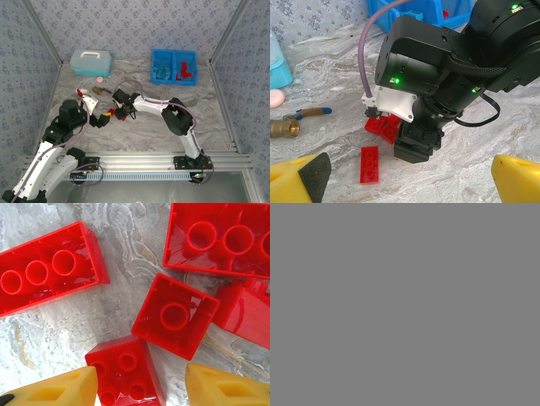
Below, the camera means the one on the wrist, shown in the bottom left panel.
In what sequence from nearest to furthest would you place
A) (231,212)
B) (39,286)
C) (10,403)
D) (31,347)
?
(10,403) → (231,212) → (39,286) → (31,347)

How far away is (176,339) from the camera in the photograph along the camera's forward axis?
3.57 inches

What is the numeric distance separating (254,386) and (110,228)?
105 mm

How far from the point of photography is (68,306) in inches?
4.69

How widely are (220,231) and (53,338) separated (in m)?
0.118

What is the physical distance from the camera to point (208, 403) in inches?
2.53

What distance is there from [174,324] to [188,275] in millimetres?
33

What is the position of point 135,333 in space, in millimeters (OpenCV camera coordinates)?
(0, 14, 91)

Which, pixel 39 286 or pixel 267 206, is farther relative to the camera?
pixel 39 286

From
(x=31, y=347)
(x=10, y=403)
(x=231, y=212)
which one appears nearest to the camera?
(x=10, y=403)

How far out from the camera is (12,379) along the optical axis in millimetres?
131

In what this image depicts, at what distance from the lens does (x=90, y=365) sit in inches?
3.84

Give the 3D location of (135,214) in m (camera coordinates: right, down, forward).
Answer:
(0.001, -0.053, 0.107)

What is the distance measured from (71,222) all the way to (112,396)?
0.105 meters

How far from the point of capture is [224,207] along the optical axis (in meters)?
0.080

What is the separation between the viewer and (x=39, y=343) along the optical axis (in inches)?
4.92

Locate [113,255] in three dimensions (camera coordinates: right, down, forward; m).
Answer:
(-0.013, -0.030, 0.111)

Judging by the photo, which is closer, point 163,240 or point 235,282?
point 235,282

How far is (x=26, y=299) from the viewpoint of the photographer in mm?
111

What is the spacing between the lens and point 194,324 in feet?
0.287

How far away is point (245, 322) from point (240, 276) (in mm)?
22

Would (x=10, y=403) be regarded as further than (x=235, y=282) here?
No
